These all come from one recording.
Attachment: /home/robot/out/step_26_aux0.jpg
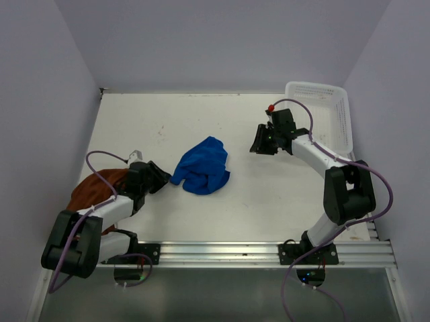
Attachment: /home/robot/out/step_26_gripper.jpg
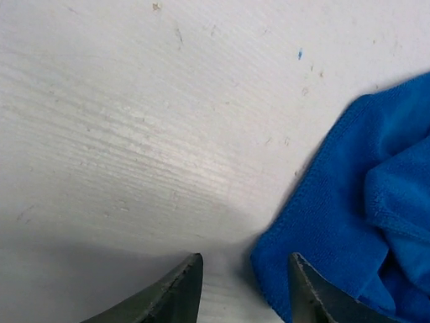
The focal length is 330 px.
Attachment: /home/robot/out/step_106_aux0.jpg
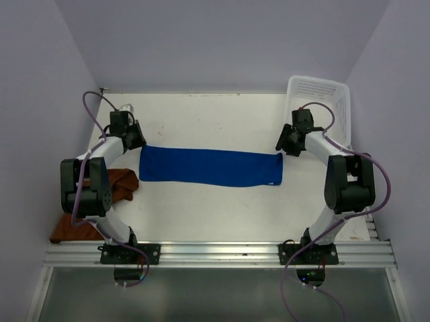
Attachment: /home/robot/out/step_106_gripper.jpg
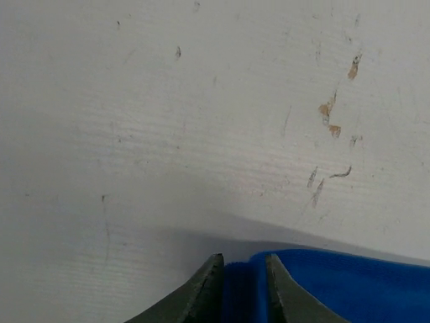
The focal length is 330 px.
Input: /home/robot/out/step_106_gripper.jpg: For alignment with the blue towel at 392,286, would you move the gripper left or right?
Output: Right
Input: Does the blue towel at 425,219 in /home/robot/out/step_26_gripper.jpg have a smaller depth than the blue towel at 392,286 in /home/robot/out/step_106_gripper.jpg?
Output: Yes
